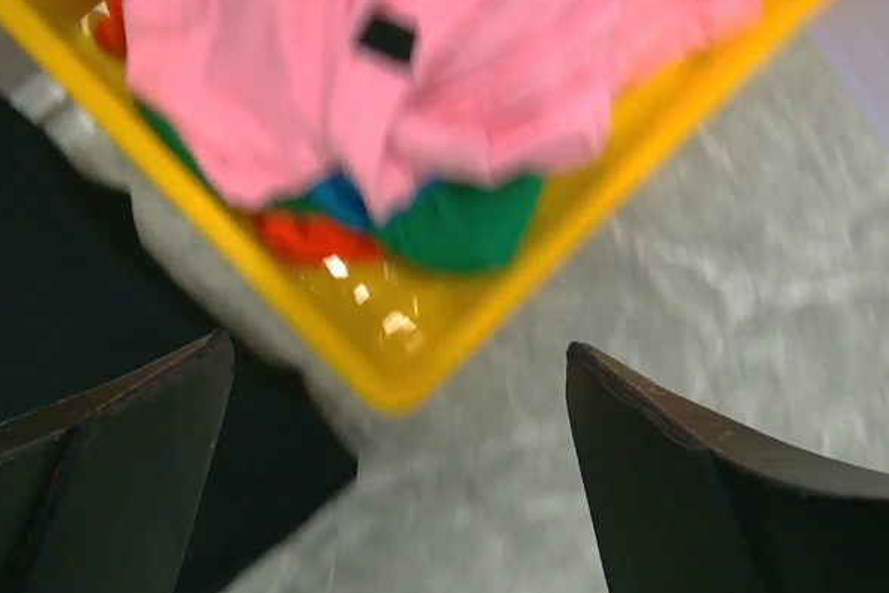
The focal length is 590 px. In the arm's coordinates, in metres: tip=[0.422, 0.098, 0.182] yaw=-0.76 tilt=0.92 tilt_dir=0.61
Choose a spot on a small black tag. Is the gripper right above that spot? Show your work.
Small black tag: at (383, 35)
Going straight down, the gripper lands at: (341, 325)
Gap right in the image ≈ 0.003 m
Gap up in the image ≈ 0.099 m
Image right, in the arm's axes = (cos(yaw), sin(yaw)) = (cos(-0.76), sin(-0.76)) = (0.725, -0.689)
Image up, in the arm's axes = (-sin(yaw), cos(yaw)) = (0.689, 0.725)
Move = gap right · image right + gap up · image up = 0.003 · (0.725, -0.689) + 0.099 · (0.689, 0.725) = (0.070, 0.070) m
Goal = tip + move = (0.422, 0.098) + (0.070, 0.070) = (0.492, 0.168) m
Length of the move = √(0.070² + 0.070²) = 0.099 m
Lined up (within 0.02 m)? 0.099 ≥ 0.02, so no
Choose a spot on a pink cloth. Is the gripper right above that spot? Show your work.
Pink cloth: at (536, 15)
Going straight down, the gripper lands at: (341, 325)
Gap right in the image ≈ 0.063 m
Gap up in the image ≈ 0.119 m
Image right, in the arm's axes = (cos(yaw), sin(yaw)) = (cos(-0.76), sin(-0.76)) = (0.725, -0.689)
Image up, in the arm's axes = (-sin(yaw), cos(yaw)) = (0.689, 0.725)
Move = gap right · image right + gap up · image up = 0.063 · (0.725, -0.689) + 0.119 · (0.689, 0.725) = (0.128, 0.043) m
Goal = tip + move = (0.422, 0.098) + (0.128, 0.043) = (0.550, 0.141) m
Length of the move = √(0.128² + 0.043²) = 0.135 m
Lined up (within 0.02 m)? 0.135 ≥ 0.02, so no
